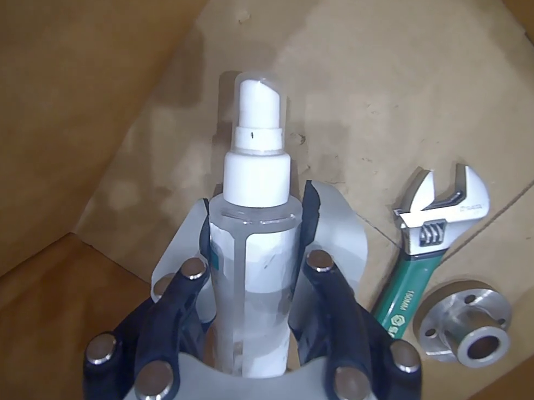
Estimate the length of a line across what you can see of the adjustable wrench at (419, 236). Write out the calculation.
Real size ≈ 8.2 cm
Opposite edges: (379, 294), (469, 166)
Apparent size = √((469 - 379)² + (294 - 166)²) = 156 px
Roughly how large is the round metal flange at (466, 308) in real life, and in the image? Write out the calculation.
Real size ≈ 4.6 cm
Opposite edges: (455, 361), (473, 280)
Apparent size = √((473 - 455)² + (361 - 280)²) = 83 px
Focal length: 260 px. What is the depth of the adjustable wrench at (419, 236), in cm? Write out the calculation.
Depth = focal length · real size / apparent size = 260 · 8.2 / 156 = 13.7 cm
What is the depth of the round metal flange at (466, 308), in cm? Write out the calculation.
Depth = focal length · real size / apparent size = 260 · 4.6 / 83 = 14.4 cm
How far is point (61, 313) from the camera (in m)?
0.112
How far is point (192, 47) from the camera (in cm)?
11.4
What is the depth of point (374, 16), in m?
0.105
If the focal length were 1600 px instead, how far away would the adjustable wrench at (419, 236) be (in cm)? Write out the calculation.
Depth = focal length · real size / apparent size = 1600 · 8.2 / 156 = 84.1 cm
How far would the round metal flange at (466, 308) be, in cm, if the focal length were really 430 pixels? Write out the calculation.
Depth = focal length · real size / apparent size = 430 · 4.6 / 83 = 23.8 cm
